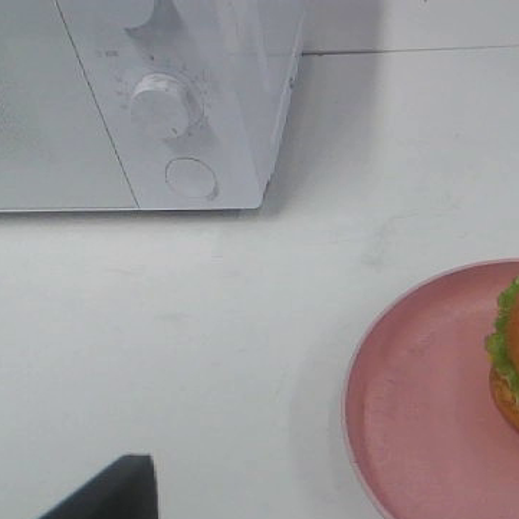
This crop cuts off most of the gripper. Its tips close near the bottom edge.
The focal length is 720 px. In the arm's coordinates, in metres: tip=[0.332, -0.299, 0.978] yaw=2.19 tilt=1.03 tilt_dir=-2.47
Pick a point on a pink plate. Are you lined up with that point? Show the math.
Pink plate: pixel (427, 432)
Where the gripper would land, going straight down: below the picture
Offset right in the picture ≈ 0.025 m
Offset up in the picture ≈ 0.149 m
Picture right, in the arm's axes = (cos(yaw), sin(yaw)) = (cos(2.19), sin(2.19)) = (-0.580, 0.814)
Picture up, in the arm's axes = (-sin(yaw), cos(yaw)) = (-0.814, -0.580)
Move = offset right * picture right + offset up * picture up = 0.025 * (-0.580, 0.814) + 0.149 * (-0.814, -0.580) = (-0.136, -0.066) m
New position = tip + move = (0.332, -0.299) + (-0.136, -0.066) = (0.196, -0.365) m
Length of the move = sqrt((-0.136)^2 + (-0.066)^2) = 0.151 m
Lined up (within 0.02 m)? 0.151 >= 0.02, so no
